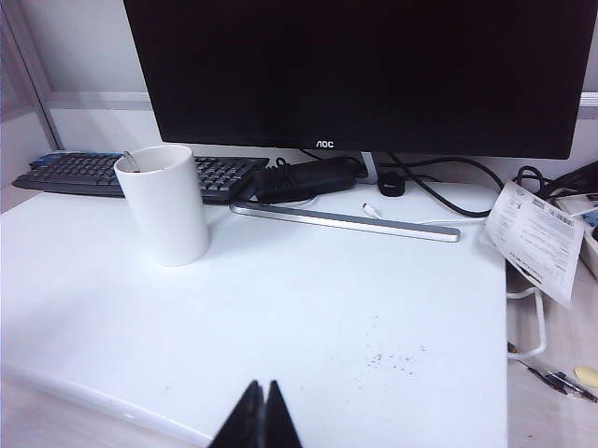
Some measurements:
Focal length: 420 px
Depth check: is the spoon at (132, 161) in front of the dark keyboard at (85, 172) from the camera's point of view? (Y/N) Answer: Y
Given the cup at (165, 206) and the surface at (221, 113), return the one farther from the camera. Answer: the surface at (221, 113)
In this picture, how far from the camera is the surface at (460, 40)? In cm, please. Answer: 42.4 centimeters
